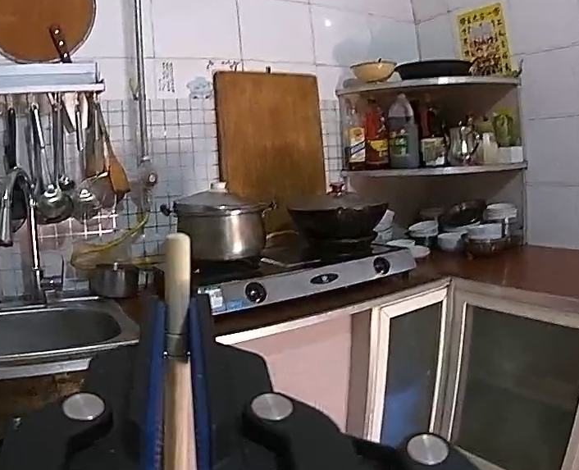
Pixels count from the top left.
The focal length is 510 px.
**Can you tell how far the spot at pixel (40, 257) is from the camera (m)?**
The estimated depth of the spot at pixel (40, 257) from the camera is 1.37m.

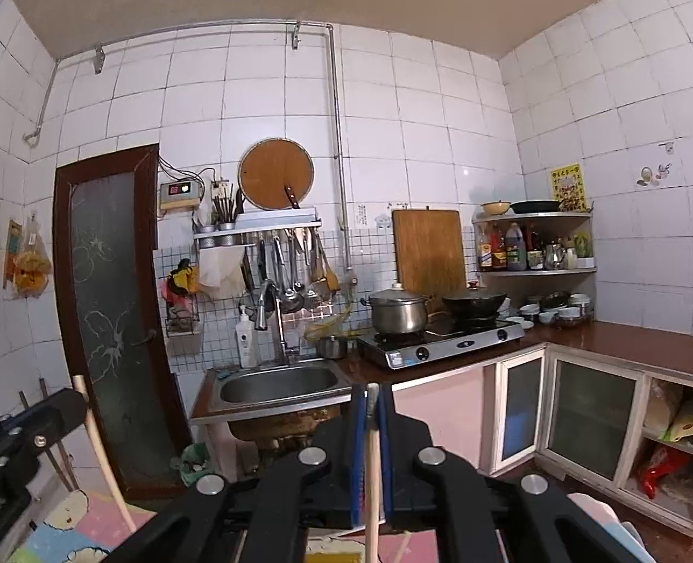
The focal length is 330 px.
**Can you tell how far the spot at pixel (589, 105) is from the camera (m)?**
The estimated depth of the spot at pixel (589, 105) from the camera is 1.38m.

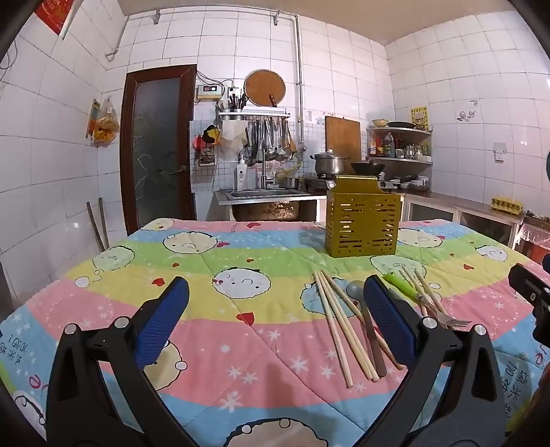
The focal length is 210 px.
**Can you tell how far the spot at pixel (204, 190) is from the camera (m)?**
The estimated depth of the spot at pixel (204, 190) from the camera is 1.68m.

